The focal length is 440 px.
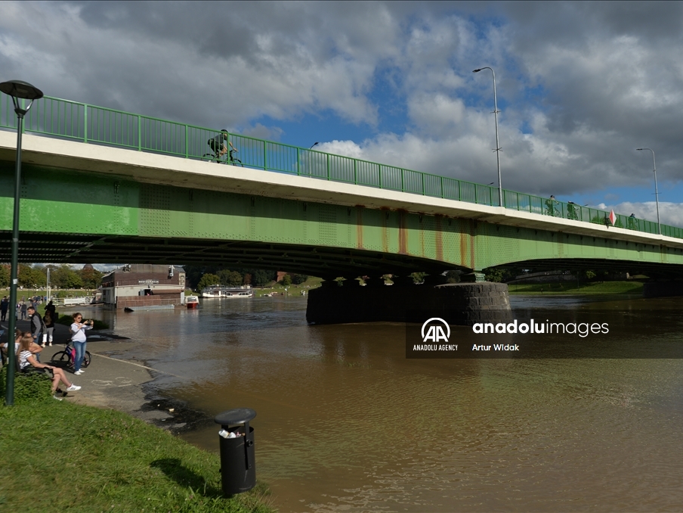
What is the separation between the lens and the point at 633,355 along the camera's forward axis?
14.6m

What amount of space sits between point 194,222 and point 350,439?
9646mm

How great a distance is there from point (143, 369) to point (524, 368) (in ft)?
36.3

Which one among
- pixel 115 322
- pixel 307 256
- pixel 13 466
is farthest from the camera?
pixel 115 322

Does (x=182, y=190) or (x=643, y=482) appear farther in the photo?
(x=182, y=190)

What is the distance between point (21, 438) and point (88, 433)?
0.70 m

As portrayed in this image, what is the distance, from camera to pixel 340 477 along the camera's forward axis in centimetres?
570

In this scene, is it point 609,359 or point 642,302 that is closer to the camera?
point 609,359

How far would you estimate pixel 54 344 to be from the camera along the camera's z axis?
1744 cm

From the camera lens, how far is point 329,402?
9419 mm

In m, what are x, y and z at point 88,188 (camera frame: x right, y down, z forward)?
(-7.03, -1.90, 12.38)

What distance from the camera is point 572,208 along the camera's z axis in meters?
26.4

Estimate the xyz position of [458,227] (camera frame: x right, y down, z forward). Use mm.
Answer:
(5988, -1482, 22403)

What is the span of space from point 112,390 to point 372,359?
26.1 ft

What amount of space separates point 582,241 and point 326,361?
23180mm

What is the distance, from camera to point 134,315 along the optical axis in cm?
4306

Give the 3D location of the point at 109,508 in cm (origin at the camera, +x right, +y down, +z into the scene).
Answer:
(-218, 237, 419)

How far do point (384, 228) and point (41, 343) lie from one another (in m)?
13.2

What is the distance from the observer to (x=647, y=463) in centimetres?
597

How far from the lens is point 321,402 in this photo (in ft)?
30.9

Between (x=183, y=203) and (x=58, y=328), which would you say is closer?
(x=183, y=203)

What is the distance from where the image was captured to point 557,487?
5.36m

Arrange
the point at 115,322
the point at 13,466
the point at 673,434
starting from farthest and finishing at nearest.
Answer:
the point at 115,322, the point at 673,434, the point at 13,466
